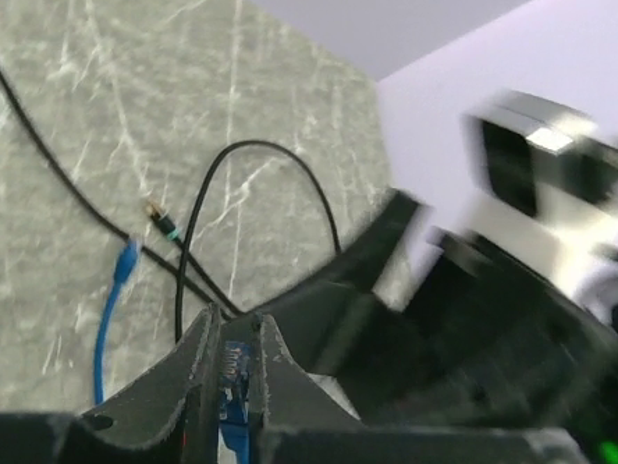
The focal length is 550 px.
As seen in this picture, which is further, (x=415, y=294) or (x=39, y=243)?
(x=39, y=243)

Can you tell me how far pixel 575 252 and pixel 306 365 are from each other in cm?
12.4

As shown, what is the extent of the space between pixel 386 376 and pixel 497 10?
2.509ft

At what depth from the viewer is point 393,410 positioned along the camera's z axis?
0.621 feet

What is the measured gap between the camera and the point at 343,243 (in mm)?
729

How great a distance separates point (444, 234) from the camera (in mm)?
255

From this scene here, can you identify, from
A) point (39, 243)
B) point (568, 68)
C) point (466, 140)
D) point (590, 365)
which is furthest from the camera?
point (466, 140)

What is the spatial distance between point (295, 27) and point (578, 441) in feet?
2.21

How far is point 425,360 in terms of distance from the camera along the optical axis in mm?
235

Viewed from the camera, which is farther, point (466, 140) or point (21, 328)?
point (466, 140)

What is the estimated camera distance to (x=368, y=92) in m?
0.93

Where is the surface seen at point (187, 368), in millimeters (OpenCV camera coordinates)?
(-22, 25, 98)

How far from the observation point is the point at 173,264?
485mm

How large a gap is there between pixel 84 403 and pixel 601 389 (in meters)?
0.33

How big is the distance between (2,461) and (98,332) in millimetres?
408

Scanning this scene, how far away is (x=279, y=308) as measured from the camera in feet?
0.78

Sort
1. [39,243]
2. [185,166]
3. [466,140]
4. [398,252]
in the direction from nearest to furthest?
[398,252] → [39,243] → [185,166] → [466,140]

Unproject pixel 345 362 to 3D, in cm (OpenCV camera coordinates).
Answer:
(1.8, 6.4, 26.7)

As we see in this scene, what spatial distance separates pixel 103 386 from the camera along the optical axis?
396 millimetres

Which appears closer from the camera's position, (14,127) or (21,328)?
(21,328)

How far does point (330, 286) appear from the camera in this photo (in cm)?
24.4

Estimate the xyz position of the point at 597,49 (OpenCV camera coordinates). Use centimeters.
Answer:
(38.7, -24.4, 77.5)

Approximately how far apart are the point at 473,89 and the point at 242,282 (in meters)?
0.53
